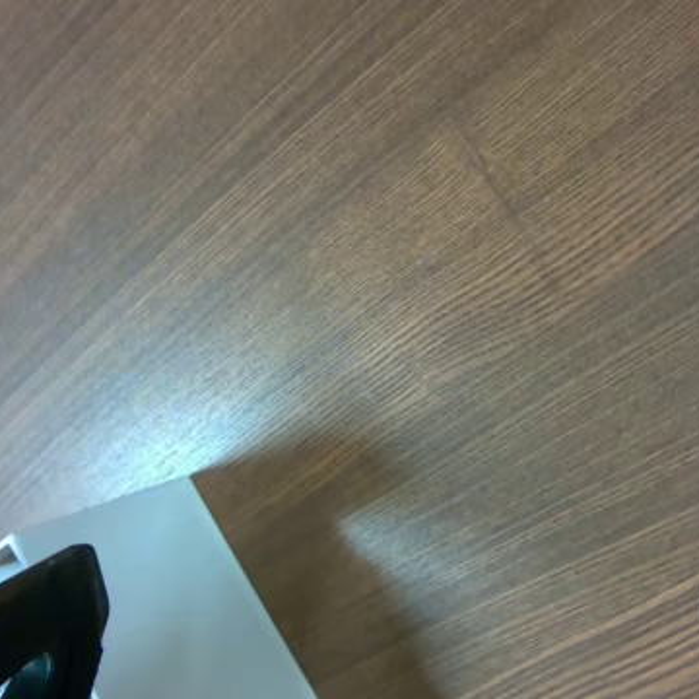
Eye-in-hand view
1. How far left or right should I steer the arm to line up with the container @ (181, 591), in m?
About 0.113 m left.
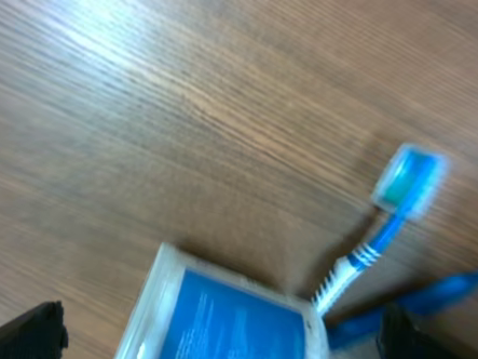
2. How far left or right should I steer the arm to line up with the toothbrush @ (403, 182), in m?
About 0.095 m right.
